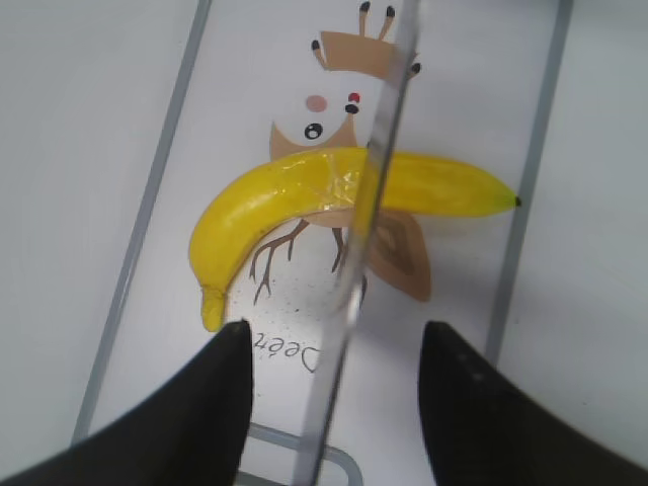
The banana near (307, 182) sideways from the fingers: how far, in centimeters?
left: 1.3 cm
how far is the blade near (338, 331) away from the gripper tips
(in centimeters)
16.9 cm
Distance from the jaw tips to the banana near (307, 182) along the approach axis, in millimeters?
154 mm
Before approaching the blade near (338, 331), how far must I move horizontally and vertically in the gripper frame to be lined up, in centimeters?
right: 0.4 cm and down: 8.4 cm
